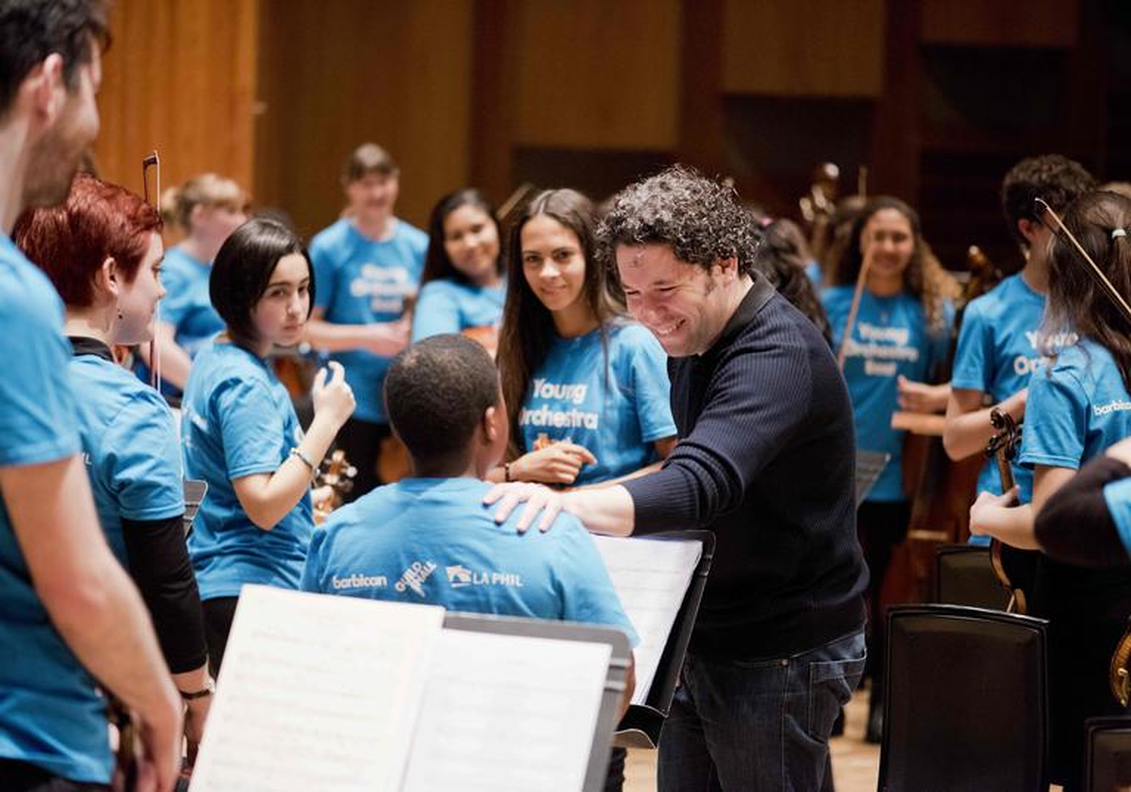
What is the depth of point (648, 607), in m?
4.364
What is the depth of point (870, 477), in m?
8.922
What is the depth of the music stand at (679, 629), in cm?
436.4
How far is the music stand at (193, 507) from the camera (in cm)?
541.3
